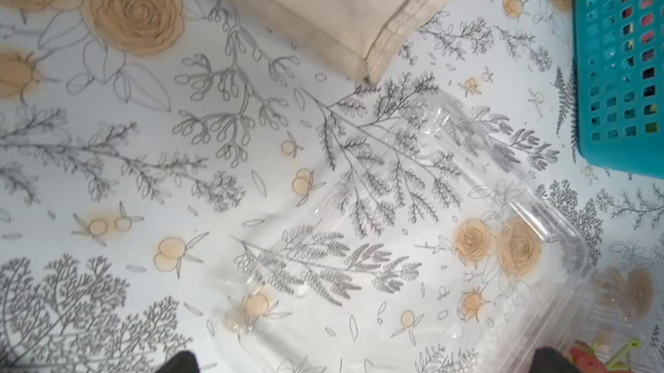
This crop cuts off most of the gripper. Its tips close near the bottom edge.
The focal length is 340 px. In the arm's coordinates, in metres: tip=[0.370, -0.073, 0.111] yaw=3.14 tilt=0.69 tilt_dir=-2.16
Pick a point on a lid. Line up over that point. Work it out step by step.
Lid: pixel (395, 237)
Spot straight below the gripper: (287, 288)
Error right in the picture: about 0.065 m
Error up in the picture: about 0.022 m
Picture right, in the arm's axes = (cos(yaw), sin(yaw)) = (cos(3.14), sin(3.14)) = (-1.000, 0.002)
Picture up, in the arm's axes = (-sin(yaw), cos(yaw)) = (-0.002, -1.000)
Move = error right * picture right + error up * picture up = 0.065 * (-1.000, 0.002) + 0.022 * (-0.002, -1.000) = (-0.065, -0.022) m
New position = tip + move = (0.370, -0.073) + (-0.065, -0.022) = (0.305, -0.095) m
Length of the move = sqrt((-0.065)^2 + (-0.022)^2) = 0.069 m
Lined up already (within 0.02 m)? 0.069 >= 0.02, so no
